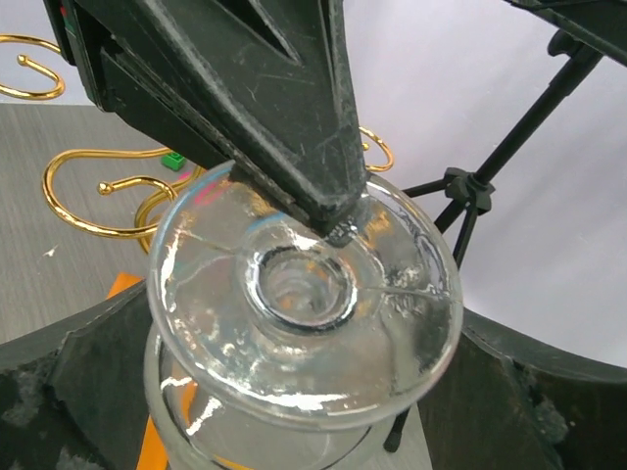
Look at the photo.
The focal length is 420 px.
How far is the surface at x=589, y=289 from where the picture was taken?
It's about 25.1 inches away.
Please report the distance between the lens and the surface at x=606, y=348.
Maybe 24.8 inches.
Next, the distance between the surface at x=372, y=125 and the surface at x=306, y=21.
About 32.9 inches, straight-line.
